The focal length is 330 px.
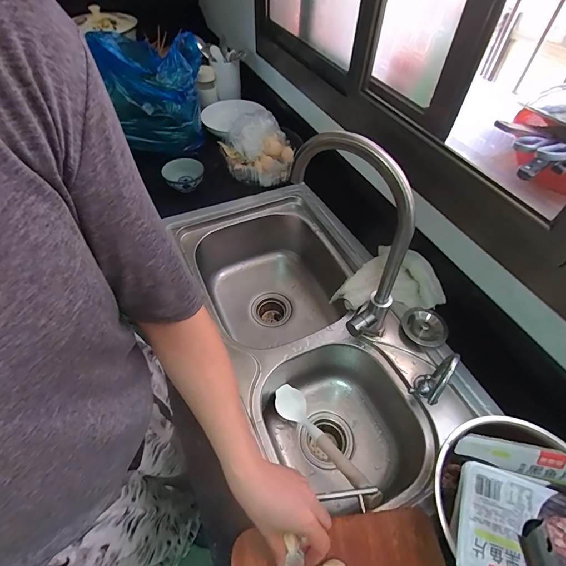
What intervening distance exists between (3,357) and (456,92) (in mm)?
681

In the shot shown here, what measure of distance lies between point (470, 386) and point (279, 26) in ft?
3.35

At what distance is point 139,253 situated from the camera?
0.29m

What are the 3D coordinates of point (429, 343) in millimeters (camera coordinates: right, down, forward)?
(290, 119, 662)

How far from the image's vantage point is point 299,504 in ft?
1.28

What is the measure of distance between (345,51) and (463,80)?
0.31 metres

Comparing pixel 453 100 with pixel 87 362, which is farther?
pixel 453 100

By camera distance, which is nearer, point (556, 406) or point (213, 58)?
point (556, 406)

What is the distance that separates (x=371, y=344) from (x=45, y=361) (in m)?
0.57

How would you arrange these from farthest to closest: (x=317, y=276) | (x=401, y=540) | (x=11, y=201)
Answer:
(x=317, y=276), (x=401, y=540), (x=11, y=201)

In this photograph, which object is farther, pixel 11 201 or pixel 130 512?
pixel 130 512

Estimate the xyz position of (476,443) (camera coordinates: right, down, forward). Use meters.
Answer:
(0.264, 0.220, 0.457)

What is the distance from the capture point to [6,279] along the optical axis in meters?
0.18

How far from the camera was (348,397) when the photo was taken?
0.75 meters

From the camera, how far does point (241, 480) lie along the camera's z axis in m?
0.37

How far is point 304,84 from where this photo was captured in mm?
926

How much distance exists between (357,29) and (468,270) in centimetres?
51.4

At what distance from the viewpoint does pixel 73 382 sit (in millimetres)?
263

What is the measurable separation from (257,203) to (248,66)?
0.59m

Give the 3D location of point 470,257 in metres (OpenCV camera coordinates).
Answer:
(0.352, -0.049, 0.628)

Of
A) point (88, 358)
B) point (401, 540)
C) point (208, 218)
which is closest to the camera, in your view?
point (88, 358)

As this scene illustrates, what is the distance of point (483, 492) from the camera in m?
0.41

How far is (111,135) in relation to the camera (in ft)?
0.77
